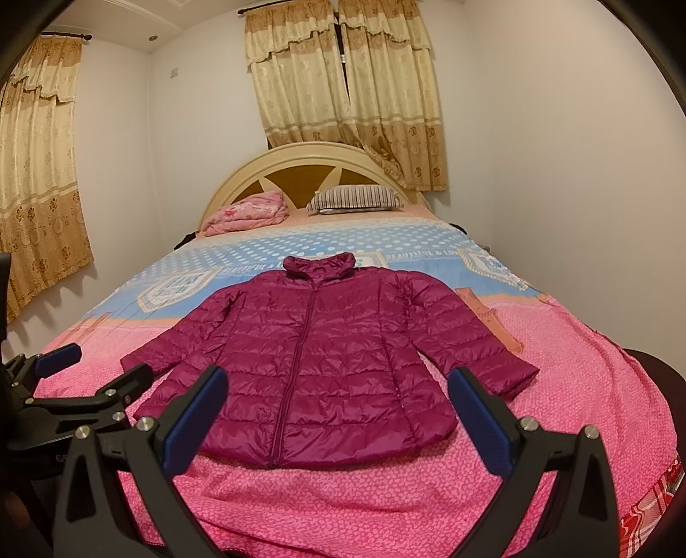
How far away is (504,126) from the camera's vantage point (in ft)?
4.310

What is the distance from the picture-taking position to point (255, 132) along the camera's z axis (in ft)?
5.838

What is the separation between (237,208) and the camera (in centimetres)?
161.9

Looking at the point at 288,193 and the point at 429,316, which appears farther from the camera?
the point at 288,193

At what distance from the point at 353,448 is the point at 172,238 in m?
2.600

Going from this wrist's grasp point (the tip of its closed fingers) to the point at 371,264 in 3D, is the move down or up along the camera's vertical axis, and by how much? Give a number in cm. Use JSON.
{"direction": "up", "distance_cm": 12.1}

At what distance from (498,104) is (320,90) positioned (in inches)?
53.23

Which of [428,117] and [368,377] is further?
[428,117]

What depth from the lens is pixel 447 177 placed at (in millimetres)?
1839

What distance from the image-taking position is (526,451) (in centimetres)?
5.2

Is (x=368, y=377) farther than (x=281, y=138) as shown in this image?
No

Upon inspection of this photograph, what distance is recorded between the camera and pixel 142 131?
1.624m

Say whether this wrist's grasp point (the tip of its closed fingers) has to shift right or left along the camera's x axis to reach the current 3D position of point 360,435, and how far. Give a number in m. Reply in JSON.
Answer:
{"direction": "right", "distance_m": 0.028}

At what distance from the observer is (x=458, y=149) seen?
67.72 inches

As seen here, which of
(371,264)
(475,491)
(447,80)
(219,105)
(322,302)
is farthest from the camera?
(219,105)

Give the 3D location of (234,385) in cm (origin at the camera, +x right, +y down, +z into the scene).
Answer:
(-15.3, 14.3, 35.7)

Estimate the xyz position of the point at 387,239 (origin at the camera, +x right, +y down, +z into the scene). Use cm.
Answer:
(21.7, -21.5, 106.3)

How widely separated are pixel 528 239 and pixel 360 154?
1.374 metres

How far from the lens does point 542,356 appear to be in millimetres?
343

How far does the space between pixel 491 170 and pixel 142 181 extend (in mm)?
3084

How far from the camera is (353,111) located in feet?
5.339

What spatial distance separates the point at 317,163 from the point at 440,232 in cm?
118.3

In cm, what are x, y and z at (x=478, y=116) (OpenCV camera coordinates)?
(116.5, -141.9, 154.4)

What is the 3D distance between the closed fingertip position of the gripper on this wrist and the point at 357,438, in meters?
0.194

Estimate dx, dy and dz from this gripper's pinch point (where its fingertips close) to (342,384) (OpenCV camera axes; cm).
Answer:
(0.9, 9.6, 22.6)

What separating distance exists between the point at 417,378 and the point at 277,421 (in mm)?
198

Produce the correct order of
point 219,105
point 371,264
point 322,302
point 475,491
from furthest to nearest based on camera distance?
point 219,105, point 371,264, point 322,302, point 475,491
